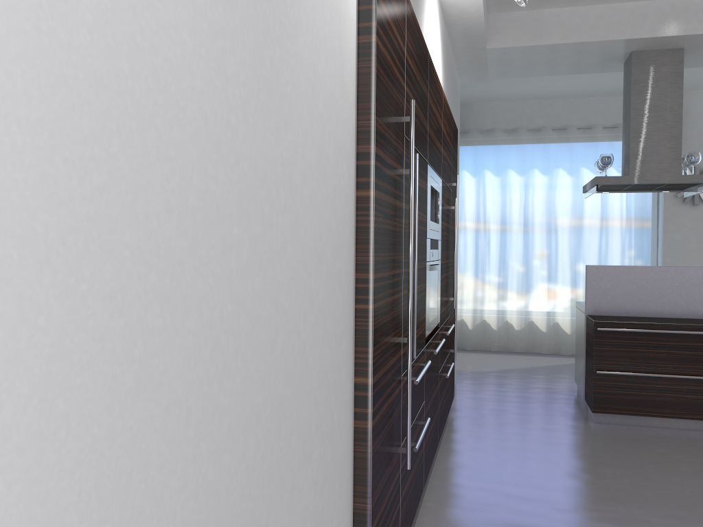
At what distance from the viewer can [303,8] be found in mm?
1433

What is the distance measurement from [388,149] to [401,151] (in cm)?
31

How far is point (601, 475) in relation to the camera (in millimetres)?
3881

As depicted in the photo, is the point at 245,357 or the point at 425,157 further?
the point at 425,157

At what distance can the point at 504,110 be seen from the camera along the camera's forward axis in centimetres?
851

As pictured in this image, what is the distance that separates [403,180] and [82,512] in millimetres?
1986

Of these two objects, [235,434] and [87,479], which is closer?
[87,479]

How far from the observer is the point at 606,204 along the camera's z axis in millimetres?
8161

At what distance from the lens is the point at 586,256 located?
27.0 feet

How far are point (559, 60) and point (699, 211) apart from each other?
3548 millimetres

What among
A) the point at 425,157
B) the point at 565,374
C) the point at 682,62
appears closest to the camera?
the point at 425,157

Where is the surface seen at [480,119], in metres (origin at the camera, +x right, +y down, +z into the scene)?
(1.82, -2.03, 8.59)

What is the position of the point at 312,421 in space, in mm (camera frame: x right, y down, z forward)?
(-99, 403, 1549)

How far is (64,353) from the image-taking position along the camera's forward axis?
664 millimetres

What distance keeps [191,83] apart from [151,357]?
0.41 meters

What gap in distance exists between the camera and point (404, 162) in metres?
2.54

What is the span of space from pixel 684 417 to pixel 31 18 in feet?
17.7

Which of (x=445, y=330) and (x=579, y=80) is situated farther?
(x=579, y=80)

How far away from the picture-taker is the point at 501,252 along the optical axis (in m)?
8.46

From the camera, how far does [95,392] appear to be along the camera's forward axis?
2.35 ft

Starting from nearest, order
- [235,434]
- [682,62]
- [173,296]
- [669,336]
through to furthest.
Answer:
[173,296] → [235,434] → [669,336] → [682,62]

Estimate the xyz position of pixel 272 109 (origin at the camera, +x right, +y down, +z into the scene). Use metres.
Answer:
(-0.16, -0.32, 1.25)

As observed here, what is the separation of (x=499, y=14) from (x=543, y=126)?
327cm
